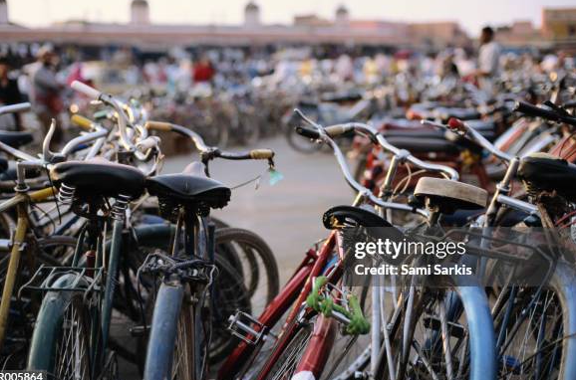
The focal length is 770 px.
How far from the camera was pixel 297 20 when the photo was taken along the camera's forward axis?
69.1 metres

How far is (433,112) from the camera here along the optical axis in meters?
6.62

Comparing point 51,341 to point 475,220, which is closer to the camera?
point 51,341

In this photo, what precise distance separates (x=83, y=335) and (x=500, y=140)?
16.9 feet

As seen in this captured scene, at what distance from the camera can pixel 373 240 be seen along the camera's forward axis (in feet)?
8.69

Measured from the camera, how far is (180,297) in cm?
227

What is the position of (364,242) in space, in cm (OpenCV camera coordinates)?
(27, 18, 269)

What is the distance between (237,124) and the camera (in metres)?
12.9

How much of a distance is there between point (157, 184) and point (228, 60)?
40.8m

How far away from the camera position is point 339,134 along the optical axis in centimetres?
342

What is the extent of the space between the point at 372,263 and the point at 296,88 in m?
14.2

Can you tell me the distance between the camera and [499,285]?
108 inches

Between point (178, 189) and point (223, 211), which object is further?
point (223, 211)

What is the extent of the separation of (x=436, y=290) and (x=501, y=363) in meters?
0.33

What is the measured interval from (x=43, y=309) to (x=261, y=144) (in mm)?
11240

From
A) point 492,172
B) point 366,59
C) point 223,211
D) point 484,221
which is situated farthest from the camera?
point 366,59

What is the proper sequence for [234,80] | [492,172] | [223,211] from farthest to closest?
[234,80]
[223,211]
[492,172]

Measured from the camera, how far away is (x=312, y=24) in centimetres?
6037

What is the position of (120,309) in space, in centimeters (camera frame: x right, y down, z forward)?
(-79, 56, 361)

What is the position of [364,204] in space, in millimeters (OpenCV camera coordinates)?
(310, 59, 3131)

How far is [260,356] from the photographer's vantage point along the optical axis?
3578 millimetres

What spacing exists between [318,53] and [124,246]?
4472 centimetres

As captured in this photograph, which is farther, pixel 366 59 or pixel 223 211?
pixel 366 59
